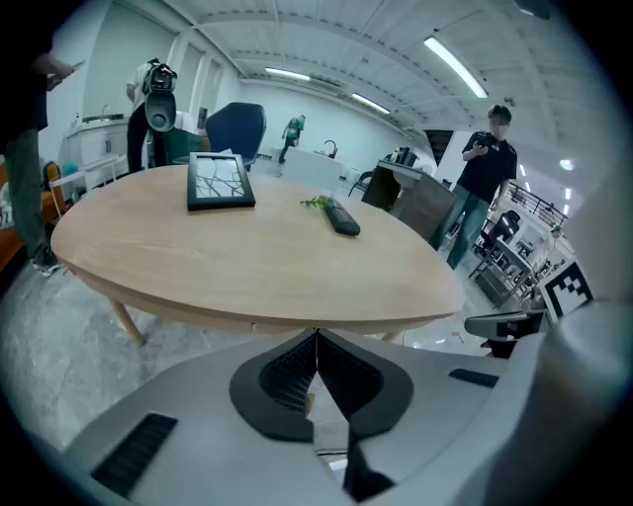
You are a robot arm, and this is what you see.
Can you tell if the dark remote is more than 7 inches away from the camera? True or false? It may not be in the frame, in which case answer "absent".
True
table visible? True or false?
True
